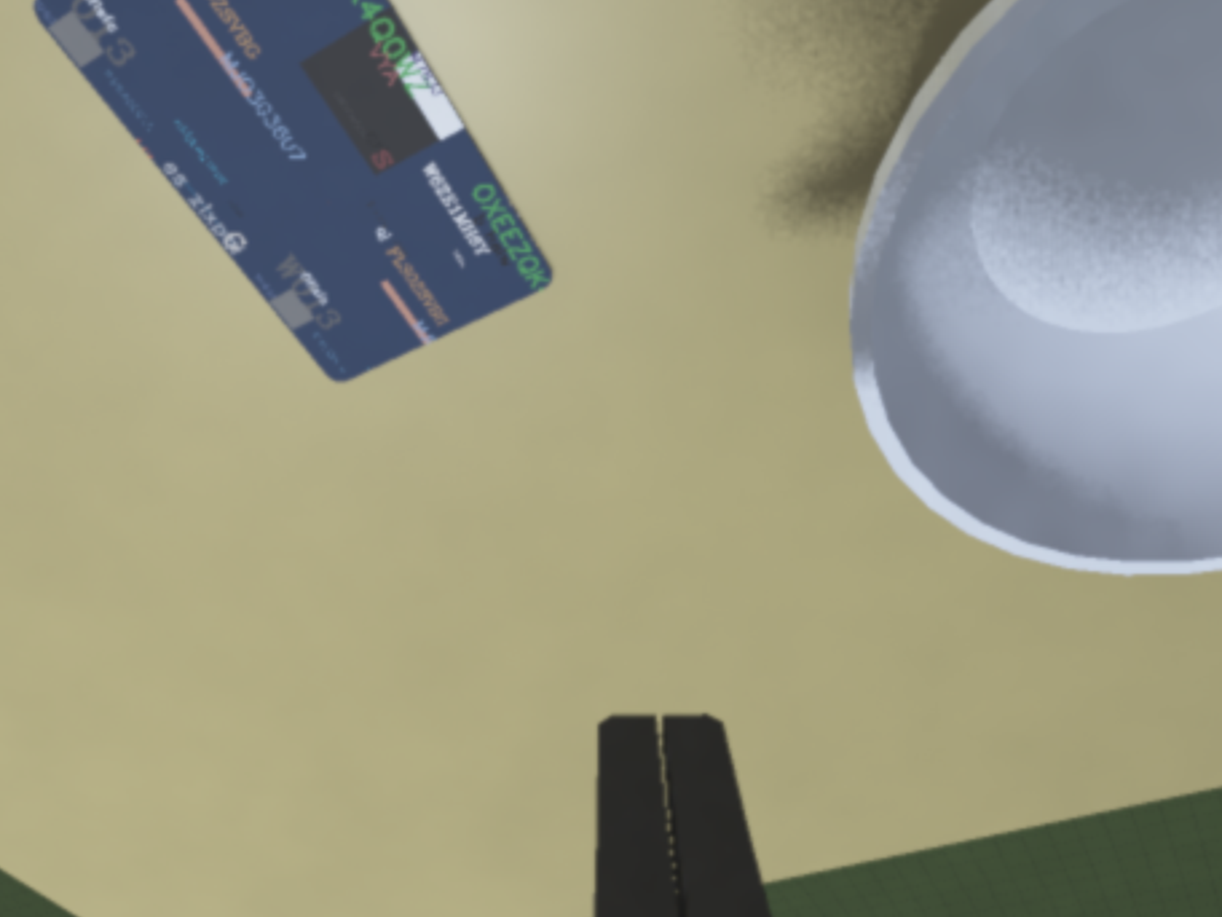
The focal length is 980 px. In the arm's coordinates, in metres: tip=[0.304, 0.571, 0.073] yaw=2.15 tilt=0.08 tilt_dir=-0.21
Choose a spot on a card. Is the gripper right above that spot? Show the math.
Card: at (296, 113)
Where the gripper would land: (645, 310)
Offset right in the image: about -0.062 m
Offset up in the image: about 0.039 m
Image right, in the arm's axes = (cos(yaw), sin(yaw)) = (cos(2.15), sin(2.15)) = (-0.547, 0.837)
Image up, in the arm's axes = (-sin(yaw), cos(yaw)) = (-0.837, -0.547)
Move = offset right * image right + offset up * image up = -0.062 * (-0.547, 0.837) + 0.039 * (-0.837, -0.547) = (0.001, -0.073) m
Goal = tip + move = (0.304, 0.571) + (0.001, -0.073) = (0.305, 0.498) m
Length of the move = sqrt(0.001^2 + (-0.073)^2) = 0.073 m
Lined up (within 0.02 m)? 0.073 >= 0.02, so no
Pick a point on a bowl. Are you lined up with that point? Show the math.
Bowl: at (1108, 237)
Where the gripper would land: (645, 310)
Offset right in the image: about 0.082 m
Offset up in the image: about 0.017 m
Image right, in the arm's axes = (cos(yaw), sin(yaw)) = (cos(2.15), sin(2.15)) = (-0.547, 0.837)
Image up, in the arm's axes = (-sin(yaw), cos(yaw)) = (-0.837, -0.547)
Move = offset right * image right + offset up * image up = 0.082 * (-0.547, 0.837) + 0.017 * (-0.837, -0.547) = (-0.059, 0.059) m
Goal = tip + move = (0.304, 0.571) + (-0.059, 0.059) = (0.245, 0.630) m
Length of the move = sqrt((-0.059)^2 + 0.059^2) = 0.083 m
Lined up (within 0.02 m)? 0.083 >= 0.02, so no
